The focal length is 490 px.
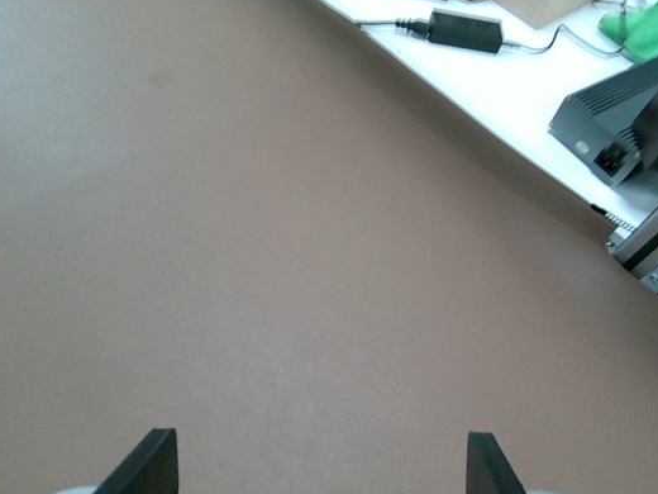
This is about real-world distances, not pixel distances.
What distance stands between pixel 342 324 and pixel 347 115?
27.3cm

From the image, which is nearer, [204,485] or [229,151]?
[204,485]

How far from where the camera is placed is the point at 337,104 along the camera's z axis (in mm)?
598

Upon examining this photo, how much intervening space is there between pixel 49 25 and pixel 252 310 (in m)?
0.47

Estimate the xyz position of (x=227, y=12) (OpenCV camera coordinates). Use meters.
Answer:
(-0.139, -0.322, 0.683)

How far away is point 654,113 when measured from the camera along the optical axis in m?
0.52

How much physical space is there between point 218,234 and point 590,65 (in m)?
0.61

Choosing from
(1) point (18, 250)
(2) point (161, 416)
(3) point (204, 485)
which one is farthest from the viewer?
(1) point (18, 250)

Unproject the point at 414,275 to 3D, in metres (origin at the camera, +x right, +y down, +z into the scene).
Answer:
(0.083, 0.028, 0.470)

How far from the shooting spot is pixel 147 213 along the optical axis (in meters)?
0.48

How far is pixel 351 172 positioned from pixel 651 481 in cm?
39.3

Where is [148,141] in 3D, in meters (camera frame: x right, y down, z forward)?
(-0.192, -0.113, 0.535)

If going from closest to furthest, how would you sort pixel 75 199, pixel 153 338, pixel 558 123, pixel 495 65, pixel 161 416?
pixel 161 416, pixel 153 338, pixel 75 199, pixel 558 123, pixel 495 65

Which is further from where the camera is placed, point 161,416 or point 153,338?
point 153,338

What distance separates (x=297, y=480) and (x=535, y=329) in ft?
0.83

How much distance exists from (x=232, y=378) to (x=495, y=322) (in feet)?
0.79

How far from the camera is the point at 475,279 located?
0.47m

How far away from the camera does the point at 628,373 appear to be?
1.410 feet

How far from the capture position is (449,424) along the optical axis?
391 mm

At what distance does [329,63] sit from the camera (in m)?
0.64

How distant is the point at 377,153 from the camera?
557 millimetres

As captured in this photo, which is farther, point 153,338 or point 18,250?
point 18,250

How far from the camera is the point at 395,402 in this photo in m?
0.40
